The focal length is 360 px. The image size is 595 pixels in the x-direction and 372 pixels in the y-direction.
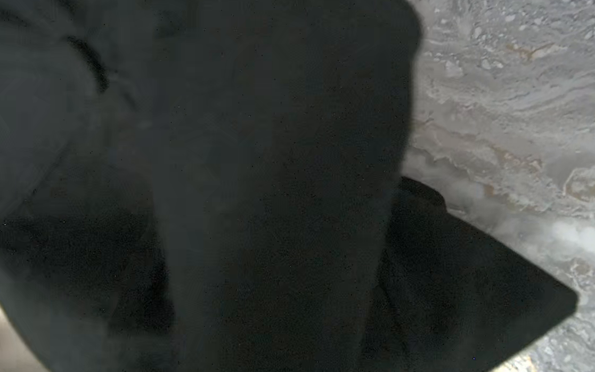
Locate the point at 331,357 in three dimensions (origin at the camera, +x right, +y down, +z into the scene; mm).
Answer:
(8, 39, 92)

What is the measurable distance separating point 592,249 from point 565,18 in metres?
0.109

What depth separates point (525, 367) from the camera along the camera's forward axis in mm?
204

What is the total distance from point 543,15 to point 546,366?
17.0cm

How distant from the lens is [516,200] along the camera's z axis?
0.654 feet

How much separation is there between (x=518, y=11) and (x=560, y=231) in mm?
108

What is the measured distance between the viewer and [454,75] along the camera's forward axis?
204 mm

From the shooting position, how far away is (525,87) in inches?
7.65

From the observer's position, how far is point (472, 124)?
0.203 metres

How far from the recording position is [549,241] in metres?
0.196

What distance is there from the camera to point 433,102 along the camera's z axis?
0.681 feet

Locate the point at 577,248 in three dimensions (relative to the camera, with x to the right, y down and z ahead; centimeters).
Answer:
(14.1, 2.9, 19.3)

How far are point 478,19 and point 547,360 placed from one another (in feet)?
0.565

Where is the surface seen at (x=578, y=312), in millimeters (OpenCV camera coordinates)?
(142, 59, 195)

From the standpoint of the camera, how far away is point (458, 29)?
7.92 inches

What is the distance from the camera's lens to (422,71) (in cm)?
20.8

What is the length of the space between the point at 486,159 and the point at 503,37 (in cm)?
6.1

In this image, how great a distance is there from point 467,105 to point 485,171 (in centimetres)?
3.5
